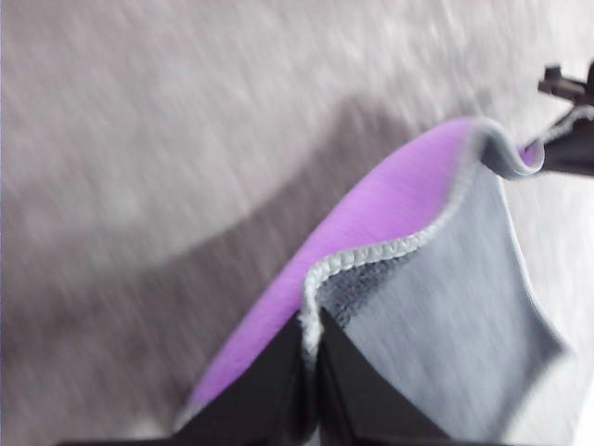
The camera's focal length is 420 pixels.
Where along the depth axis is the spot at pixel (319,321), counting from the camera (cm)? Roughly 11.4 centimetres.
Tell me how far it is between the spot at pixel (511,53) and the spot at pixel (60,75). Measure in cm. Roughly 31.9 centimetres.
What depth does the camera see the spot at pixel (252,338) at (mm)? Roughly 131 millimetres.
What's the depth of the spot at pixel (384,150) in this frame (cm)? Roughly 19.9 centimetres.
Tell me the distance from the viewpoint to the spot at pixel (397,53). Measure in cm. Roughly 21.3 centimetres.
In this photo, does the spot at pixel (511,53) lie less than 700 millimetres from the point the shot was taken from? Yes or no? Yes.
